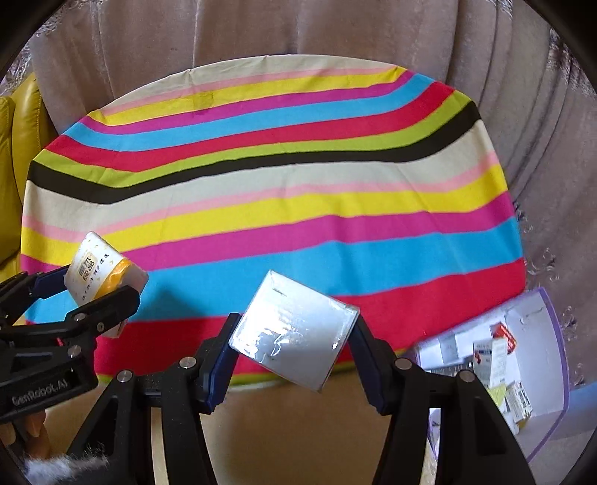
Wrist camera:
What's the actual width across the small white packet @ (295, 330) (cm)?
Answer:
4.3 cm.
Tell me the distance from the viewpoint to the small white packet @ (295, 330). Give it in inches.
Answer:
3.6 in.
